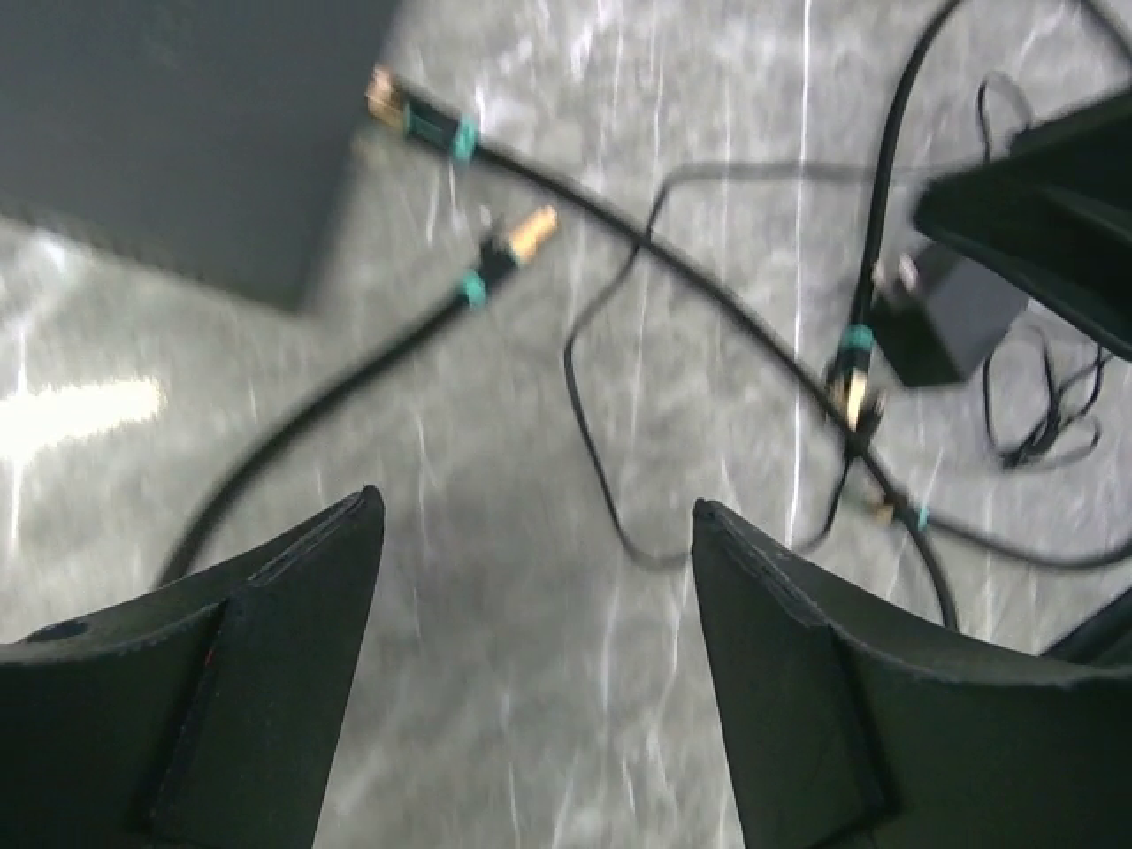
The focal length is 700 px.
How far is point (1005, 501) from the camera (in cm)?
34.1
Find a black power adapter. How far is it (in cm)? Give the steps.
Location: (941, 319)
Edge pixels: (891, 283), (987, 356)
Span in the image = √((987 - 891)² + (356 - 283)²) = 121 px
Real span ≈ 5.1 cm
Depth = focal length · real span / span in the image = 700 · 5.1 / 121 = 29.5 cm
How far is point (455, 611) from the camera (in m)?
0.218
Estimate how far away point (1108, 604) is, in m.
0.375
